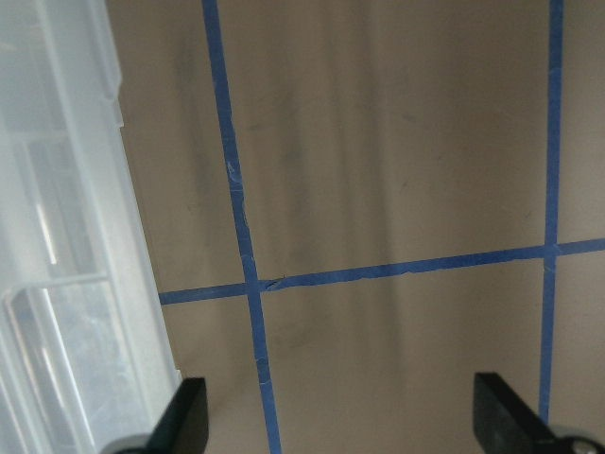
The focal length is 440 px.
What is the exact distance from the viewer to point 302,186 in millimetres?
321

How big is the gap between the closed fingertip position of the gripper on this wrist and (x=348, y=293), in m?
0.186

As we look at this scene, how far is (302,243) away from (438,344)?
5.59 inches

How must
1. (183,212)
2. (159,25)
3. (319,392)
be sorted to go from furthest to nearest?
(319,392), (183,212), (159,25)

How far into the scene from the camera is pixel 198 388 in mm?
136

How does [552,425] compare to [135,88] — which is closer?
[135,88]

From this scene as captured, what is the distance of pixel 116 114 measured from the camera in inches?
11.67

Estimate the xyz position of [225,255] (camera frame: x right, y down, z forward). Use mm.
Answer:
(-59, 22, 331)

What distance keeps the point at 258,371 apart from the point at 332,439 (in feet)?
0.303

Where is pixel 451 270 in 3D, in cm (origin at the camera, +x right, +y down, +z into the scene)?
(11.5, 3.4, 34.5)

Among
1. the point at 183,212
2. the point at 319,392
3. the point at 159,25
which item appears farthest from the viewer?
the point at 319,392

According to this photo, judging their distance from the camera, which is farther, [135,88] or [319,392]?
[319,392]

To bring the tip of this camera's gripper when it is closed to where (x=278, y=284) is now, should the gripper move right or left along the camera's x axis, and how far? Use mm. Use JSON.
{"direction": "left", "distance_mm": 32}

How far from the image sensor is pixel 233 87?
30.1 centimetres

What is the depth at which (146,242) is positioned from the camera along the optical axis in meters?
0.324

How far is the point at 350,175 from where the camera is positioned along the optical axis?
321mm

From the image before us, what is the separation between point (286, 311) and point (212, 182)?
116 millimetres

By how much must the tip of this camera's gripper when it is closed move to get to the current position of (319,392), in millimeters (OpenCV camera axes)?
(0, 81, 206)

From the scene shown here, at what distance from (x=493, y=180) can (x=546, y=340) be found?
0.484 feet

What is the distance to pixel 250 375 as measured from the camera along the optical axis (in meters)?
0.358

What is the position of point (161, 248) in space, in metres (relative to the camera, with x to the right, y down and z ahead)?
(-0.106, 0.016, 0.326)

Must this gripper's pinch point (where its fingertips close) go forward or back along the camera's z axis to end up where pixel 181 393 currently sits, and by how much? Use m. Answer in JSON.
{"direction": "back", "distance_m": 0.028}

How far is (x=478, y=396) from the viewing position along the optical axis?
0.462 ft

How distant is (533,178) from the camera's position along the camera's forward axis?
330 millimetres

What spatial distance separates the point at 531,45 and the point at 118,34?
0.920 ft

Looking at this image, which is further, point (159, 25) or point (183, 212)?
point (183, 212)

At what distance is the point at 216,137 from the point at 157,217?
0.239ft
